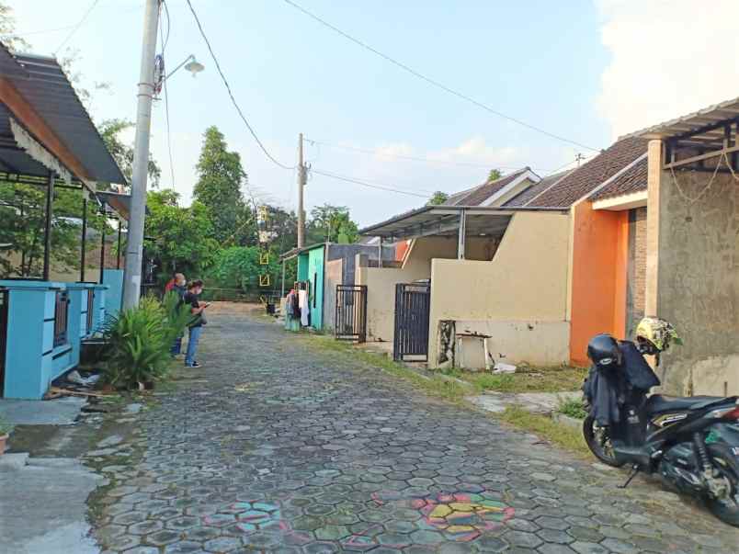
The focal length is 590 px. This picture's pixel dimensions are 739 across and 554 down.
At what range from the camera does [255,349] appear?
567 inches

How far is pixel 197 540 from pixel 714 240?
701cm

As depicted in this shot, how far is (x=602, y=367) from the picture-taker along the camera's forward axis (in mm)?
5145

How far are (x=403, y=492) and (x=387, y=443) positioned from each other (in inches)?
59.3

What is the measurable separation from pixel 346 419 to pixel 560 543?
12.1ft

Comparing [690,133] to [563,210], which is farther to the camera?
[563,210]

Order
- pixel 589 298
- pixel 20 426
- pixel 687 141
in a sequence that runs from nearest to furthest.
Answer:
pixel 20 426 → pixel 687 141 → pixel 589 298

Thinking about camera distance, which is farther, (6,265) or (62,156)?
(6,265)

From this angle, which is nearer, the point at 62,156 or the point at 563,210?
the point at 62,156

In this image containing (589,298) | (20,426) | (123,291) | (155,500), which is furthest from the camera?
(589,298)

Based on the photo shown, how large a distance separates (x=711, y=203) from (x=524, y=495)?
505 cm

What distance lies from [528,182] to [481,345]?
13.2m

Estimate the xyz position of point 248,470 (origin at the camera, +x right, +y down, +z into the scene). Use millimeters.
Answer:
(-1008, 1617, 4945)

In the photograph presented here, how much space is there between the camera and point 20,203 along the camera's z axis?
492 inches

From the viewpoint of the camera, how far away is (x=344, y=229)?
4016 cm

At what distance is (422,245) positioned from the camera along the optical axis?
16266mm

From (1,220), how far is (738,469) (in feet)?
43.9

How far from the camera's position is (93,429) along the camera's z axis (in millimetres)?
6180

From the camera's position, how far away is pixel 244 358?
41.1ft

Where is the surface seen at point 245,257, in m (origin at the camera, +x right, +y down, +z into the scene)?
(-7.66, -1.20, 36.75)

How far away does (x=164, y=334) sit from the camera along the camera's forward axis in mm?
9148

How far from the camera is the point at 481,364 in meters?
11.3

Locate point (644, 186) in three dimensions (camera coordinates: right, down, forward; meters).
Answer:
(4.92, -1.61, 10.59)
